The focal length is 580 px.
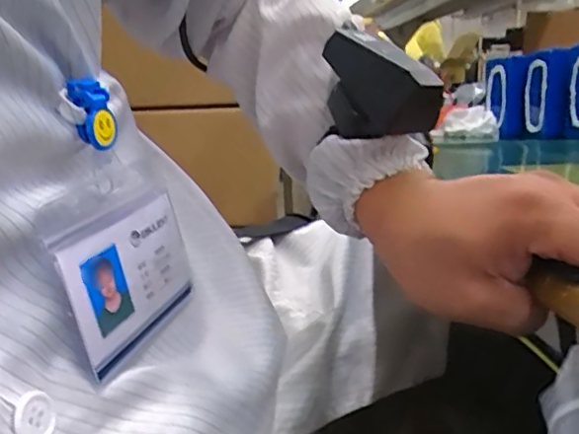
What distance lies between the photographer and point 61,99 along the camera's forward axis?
240 mm

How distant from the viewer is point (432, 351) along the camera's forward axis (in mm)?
508

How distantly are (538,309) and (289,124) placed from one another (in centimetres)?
17.2

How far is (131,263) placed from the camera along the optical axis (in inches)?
10.79

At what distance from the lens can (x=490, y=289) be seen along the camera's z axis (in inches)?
10.12

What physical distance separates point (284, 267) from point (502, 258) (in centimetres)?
28.9

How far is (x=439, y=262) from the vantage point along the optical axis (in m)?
0.26

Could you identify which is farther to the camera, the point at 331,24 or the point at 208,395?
the point at 331,24

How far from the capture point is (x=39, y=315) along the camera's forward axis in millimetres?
230

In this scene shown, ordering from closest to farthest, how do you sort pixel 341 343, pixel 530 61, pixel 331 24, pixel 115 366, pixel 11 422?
pixel 11 422, pixel 115 366, pixel 331 24, pixel 341 343, pixel 530 61

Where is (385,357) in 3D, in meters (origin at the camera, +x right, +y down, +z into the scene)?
(0.089, 0.130, 0.532)

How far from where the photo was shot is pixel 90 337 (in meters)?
0.24

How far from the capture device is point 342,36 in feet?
1.00

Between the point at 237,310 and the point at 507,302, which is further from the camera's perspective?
the point at 237,310

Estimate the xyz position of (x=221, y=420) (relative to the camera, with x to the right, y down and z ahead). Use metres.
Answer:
(-0.033, 0.098, 0.277)

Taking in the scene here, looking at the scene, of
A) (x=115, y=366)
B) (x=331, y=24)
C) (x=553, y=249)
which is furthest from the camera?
(x=331, y=24)

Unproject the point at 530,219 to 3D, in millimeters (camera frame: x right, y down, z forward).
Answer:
(99, 1, 237)

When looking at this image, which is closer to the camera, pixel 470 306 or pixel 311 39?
pixel 470 306

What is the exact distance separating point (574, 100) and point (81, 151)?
2.915ft

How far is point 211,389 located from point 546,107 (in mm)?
929

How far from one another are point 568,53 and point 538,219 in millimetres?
800

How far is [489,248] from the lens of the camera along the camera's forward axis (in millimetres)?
248

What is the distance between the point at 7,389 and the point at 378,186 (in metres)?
0.19
